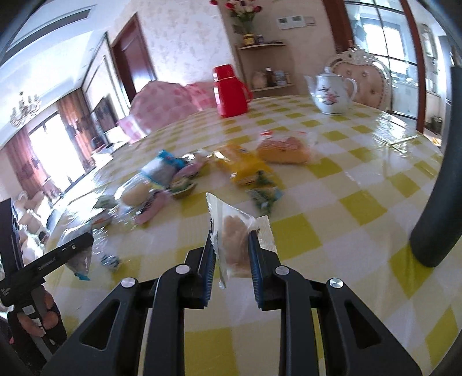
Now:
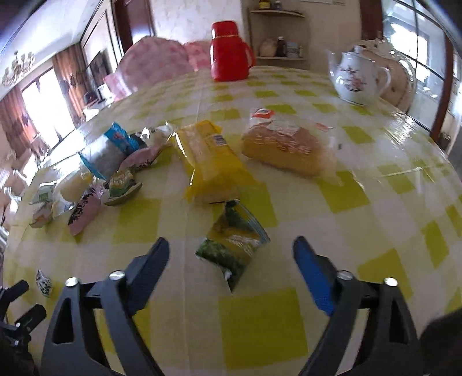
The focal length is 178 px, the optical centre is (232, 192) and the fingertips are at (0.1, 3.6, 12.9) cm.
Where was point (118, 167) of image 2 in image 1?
[172, 177]
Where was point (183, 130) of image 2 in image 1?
[219, 149]
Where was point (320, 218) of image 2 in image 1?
[311, 182]
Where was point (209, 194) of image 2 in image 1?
[246, 178]
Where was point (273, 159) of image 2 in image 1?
[277, 158]
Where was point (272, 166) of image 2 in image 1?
[277, 162]
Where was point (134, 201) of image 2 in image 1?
[191, 195]
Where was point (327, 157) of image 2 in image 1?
[309, 149]
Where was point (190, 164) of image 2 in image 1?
[231, 164]
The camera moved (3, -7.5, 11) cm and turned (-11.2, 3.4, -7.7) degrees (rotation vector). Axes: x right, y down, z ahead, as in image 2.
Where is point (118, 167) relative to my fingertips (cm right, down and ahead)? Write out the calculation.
Same point in image 1: (172, 177)
Lens distortion: too large to triangulate
Depth ≈ 21.3 cm
Right of the camera ≈ -16.2 cm
Down from the camera ≈ -3.6 cm
Offset = (right, down, depth) - fingertips = (-16.2, -3.6, 21.3) - (0.1, 3.6, 12.9) = (-16.3, -7.2, 8.4) cm
Would the fingertips close on that exact spot? no
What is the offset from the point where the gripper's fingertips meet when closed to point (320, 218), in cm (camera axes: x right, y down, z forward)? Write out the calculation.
Same point in image 1: (311, 182)
Lens distortion: small
Without the rotation = (311, 182) rotated by (11.2, -3.4, 7.7) degrees = (303, 157)
Disparity in y = 157 - 218 = -61 px
Pixels from centre = 157 - 192 = -35 px
Depth = (focal length · move down - pixels from centre · move ahead) / disparity = (178 · (-7.5) - (-35) · 11) / (-61) = (-1335 - (-385)) / (-61) = -950 / (-61) = 15.6 cm
Right of the camera ≈ 8.5 cm
Down from the camera ≈ 2.6 cm
Offset = (right, down, depth) - fingertips = (8.5, 2.6, 15.6) - (0.1, 3.6, 12.9) = (8.4, -1.0, 2.7) cm
Would the fingertips close on that exact spot? no
